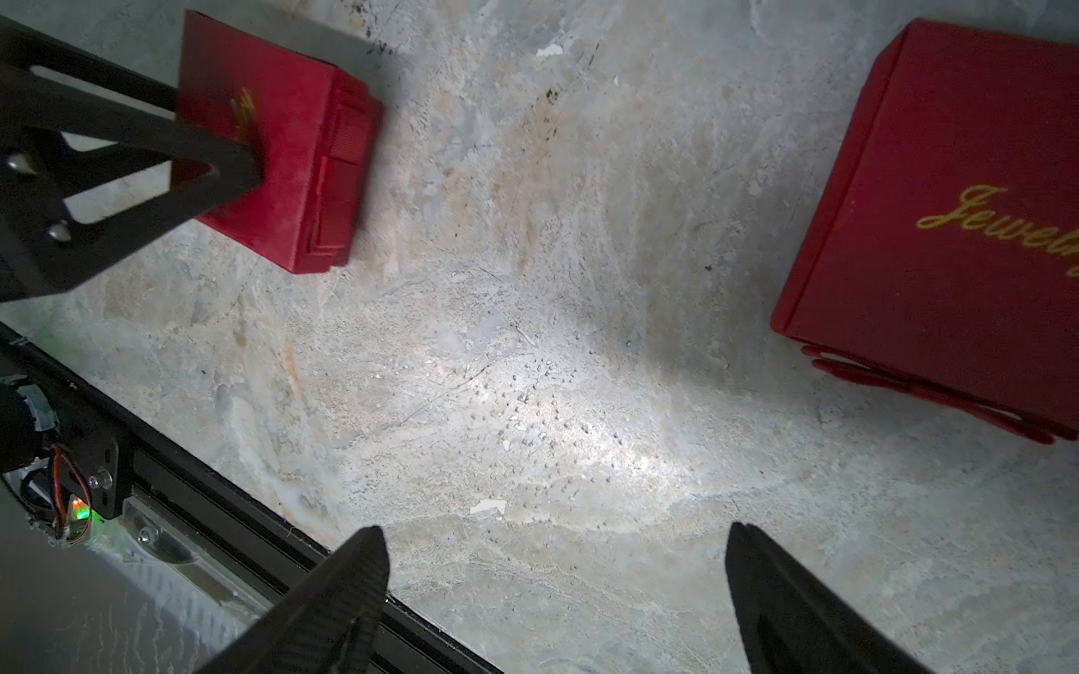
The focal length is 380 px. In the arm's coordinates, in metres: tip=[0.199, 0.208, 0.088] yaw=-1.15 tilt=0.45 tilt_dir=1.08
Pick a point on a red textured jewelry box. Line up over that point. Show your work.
Red textured jewelry box: at (930, 296)
Spot straight below the gripper: (603, 431)
Error right in the picture ≈ 0.096 m
Error up in the picture ≈ 0.060 m
Picture right, in the arm's axes = (cos(yaw), sin(yaw)) = (cos(-1.15), sin(-1.15)) = (0.408, -0.913)
Picture up, in the arm's axes = (-sin(yaw), cos(yaw)) = (0.913, 0.408)
Move = error right × picture right + error up × picture up = 0.096 × (0.408, -0.913) + 0.060 × (0.913, 0.408) = (0.094, -0.063) m
New position = tip + move = (0.199, 0.208) + (0.094, -0.063) = (0.293, 0.145) m
Distance to move = √(0.094² + (-0.063)²) = 0.113 m
Lined up before the move (within 0.02 m)? 0.113 ≥ 0.02, so no
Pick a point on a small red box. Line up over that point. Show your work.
Small red box: at (260, 94)
Spot straight below the gripper: (603, 431)
Error right in the picture ≈ -0.147 m
Error up in the picture ≈ 0.138 m
Picture right, in the arm's axes = (cos(yaw), sin(yaw)) = (cos(-1.15), sin(-1.15)) = (0.408, -0.913)
Picture up, in the arm's axes = (-sin(yaw), cos(yaw)) = (0.913, 0.408)
Move = error right × picture right + error up × picture up = -0.147 × (0.408, -0.913) + 0.138 × (0.913, 0.408) = (0.066, 0.191) m
New position = tip + move = (0.199, 0.208) + (0.066, 0.191) = (0.265, 0.399) m
Distance to move = √(0.066² + 0.191²) = 0.202 m
Lined up before the move (within 0.02 m)? 0.202 ≥ 0.02, so no
